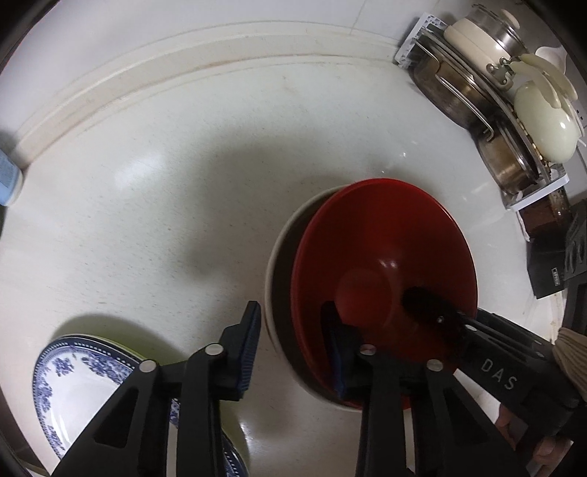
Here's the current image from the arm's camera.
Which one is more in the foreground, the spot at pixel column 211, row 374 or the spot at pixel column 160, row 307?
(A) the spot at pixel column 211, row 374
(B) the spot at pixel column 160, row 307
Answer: A
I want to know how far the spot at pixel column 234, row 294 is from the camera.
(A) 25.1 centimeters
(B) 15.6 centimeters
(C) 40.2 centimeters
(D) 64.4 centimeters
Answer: B
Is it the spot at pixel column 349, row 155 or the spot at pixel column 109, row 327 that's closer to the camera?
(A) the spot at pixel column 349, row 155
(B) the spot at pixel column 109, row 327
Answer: B
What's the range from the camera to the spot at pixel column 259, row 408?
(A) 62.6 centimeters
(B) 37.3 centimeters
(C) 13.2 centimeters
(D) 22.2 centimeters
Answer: C
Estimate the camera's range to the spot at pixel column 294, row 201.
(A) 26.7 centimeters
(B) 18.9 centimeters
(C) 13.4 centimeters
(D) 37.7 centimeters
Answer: B
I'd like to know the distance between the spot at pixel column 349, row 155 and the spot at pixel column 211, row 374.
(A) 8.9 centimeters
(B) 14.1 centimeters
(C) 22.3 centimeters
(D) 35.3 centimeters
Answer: C
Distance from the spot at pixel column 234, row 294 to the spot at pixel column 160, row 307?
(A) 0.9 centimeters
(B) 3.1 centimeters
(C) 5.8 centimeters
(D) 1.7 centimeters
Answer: C
